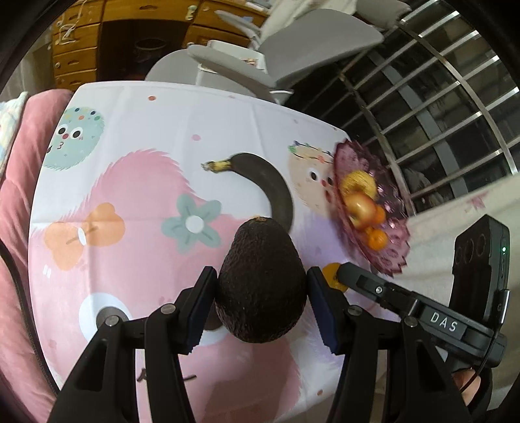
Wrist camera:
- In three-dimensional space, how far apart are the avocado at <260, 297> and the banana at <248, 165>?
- 20.4cm
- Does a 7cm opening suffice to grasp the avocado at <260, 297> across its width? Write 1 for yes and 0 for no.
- 1
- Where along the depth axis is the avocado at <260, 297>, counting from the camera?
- 9.2cm
